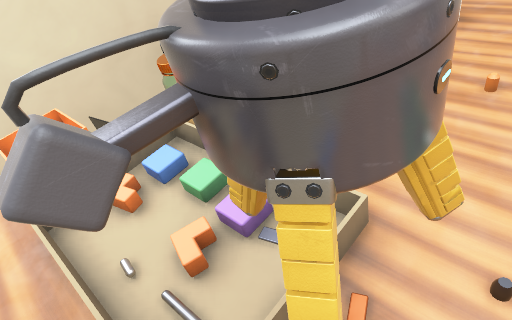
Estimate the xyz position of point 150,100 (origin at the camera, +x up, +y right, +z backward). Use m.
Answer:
(0.017, -0.030, -0.096)

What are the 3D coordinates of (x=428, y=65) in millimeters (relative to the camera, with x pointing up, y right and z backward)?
(23, 41, -79)

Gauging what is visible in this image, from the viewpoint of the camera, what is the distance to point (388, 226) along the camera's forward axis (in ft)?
1.208

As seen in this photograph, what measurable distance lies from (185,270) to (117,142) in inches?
13.02

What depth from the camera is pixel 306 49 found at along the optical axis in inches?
2.68

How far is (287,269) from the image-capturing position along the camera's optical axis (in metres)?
0.108

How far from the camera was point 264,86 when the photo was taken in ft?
0.247

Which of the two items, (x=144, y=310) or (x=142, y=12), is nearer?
(x=144, y=310)

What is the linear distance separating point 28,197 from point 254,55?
0.060 m

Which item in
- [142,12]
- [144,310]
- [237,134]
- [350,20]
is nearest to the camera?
[350,20]

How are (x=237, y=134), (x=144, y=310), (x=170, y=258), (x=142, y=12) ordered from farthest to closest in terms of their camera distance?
(x=142, y=12)
(x=170, y=258)
(x=144, y=310)
(x=237, y=134)

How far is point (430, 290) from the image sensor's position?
308 mm

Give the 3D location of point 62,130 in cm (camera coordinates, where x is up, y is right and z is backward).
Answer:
(0.7, -4.5, -7.8)

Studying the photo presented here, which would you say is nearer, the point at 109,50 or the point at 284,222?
the point at 109,50

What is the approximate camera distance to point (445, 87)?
9.4 cm

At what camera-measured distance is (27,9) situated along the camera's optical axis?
1.404 meters

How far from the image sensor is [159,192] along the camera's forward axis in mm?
503

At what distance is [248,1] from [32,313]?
18.27 inches

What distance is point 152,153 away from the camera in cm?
58.4

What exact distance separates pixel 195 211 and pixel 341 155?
1.279 feet

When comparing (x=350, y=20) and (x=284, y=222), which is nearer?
(x=350, y=20)

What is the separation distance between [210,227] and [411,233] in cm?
22.2
